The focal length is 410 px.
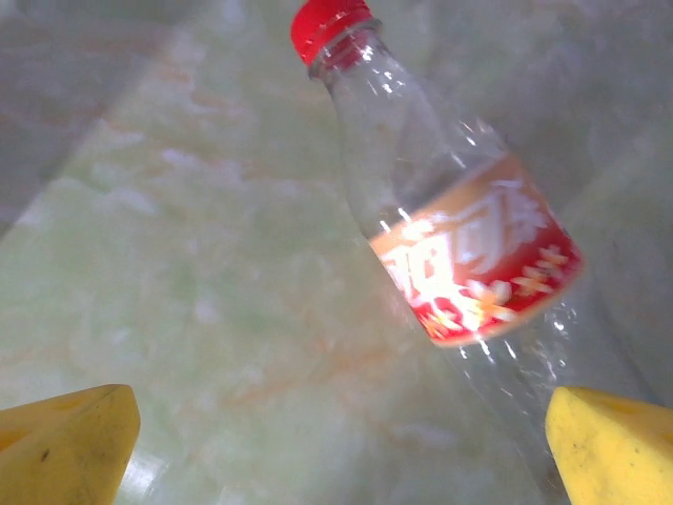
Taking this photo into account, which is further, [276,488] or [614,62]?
[614,62]

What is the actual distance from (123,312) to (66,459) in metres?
0.11

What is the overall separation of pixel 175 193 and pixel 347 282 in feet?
0.27

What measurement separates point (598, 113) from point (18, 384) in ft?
0.93

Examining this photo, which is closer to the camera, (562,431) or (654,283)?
(562,431)

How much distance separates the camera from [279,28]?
0.605 ft

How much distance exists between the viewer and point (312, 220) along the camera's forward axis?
18.0 cm

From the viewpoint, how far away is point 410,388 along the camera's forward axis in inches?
7.08

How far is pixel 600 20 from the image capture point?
0.20m

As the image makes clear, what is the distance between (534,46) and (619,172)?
7.3cm

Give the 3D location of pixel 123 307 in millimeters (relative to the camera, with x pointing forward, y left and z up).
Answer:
(170, 88, -23)

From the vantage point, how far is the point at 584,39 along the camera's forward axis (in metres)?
0.20

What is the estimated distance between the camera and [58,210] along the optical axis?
169 mm

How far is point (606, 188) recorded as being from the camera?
19.6cm

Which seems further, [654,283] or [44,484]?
[654,283]

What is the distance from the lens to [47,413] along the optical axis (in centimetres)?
7.5

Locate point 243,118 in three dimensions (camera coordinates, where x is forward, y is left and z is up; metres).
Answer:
(0.180, 0.041, 0.058)
